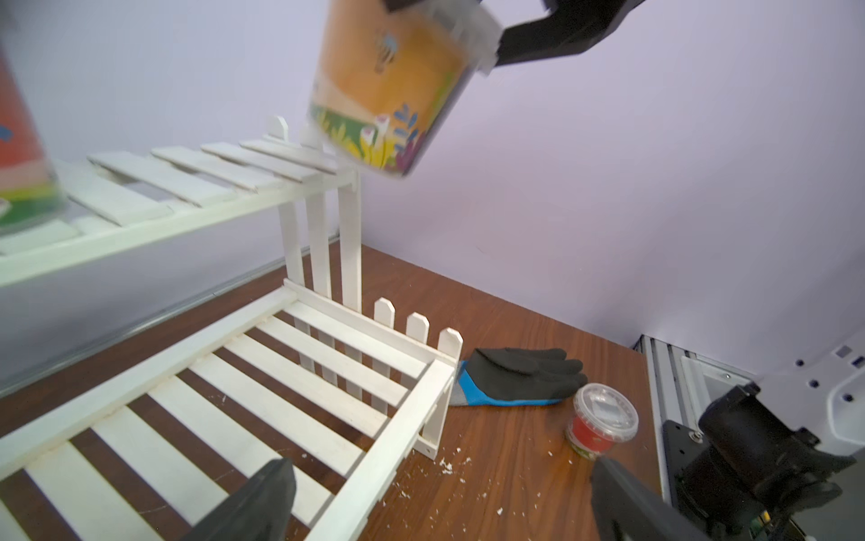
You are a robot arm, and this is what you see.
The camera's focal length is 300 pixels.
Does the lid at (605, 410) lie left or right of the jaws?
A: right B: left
A
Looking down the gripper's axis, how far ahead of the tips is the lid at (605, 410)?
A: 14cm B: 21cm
B
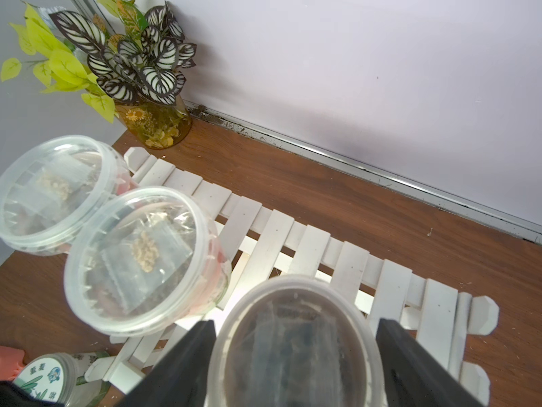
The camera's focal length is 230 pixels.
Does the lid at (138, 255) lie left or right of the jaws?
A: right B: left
B
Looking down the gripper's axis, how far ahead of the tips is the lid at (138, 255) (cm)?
3cm.
